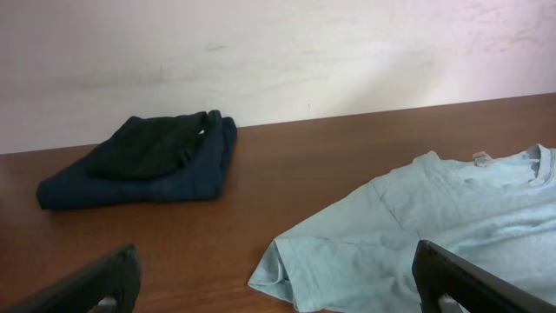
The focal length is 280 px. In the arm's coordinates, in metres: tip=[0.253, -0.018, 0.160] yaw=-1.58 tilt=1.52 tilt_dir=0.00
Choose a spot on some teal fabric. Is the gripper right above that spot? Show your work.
Teal fabric: at (334, 266)
Going straight down, the gripper lands: below the picture
Error right in the picture ≈ 0.047 m
Error up in the picture ≈ 0.133 m
Picture right, in the arm's axes = (cos(yaw), sin(yaw)) = (cos(-1.58), sin(-1.58)) = (-0.009, -1.000)
Picture up, in the arm's axes = (-sin(yaw), cos(yaw)) = (1.000, -0.009)
Move = error right · picture right + error up · picture up = 0.047 · (-0.009, -1.000) + 0.133 · (1.000, -0.009) = (0.133, -0.048) m
Target = tip + move = (0.253, -0.018) + (0.133, -0.048) = (0.386, -0.066) m
Length of the move = √(0.133² + (-0.048)²) = 0.141 m
Lined up (within 0.02 m)? 0.141 ≥ 0.02, so no
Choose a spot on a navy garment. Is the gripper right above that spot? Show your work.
Navy garment: at (70, 190)
Going straight down, the gripper lands: below the picture
Error right in the picture ≈ -0.305 m
Error up in the picture ≈ 0.254 m
Picture right, in the arm's axes = (cos(yaw), sin(yaw)) = (cos(-1.58), sin(-1.58)) = (-0.009, -1.000)
Picture up, in the arm's axes = (-sin(yaw), cos(yaw)) = (1.000, -0.009)
Move = error right · picture right + error up · picture up = -0.305 · (-0.009, -1.000) + 0.254 · (1.000, -0.009) = (0.257, 0.303) m
Target = tip + move = (0.253, -0.018) + (0.257, 0.303) = (0.510, 0.285) m
Length of the move = √(0.257² + 0.303²) = 0.397 m
Lined up (within 0.02 m)? 0.397 ≥ 0.02, so no
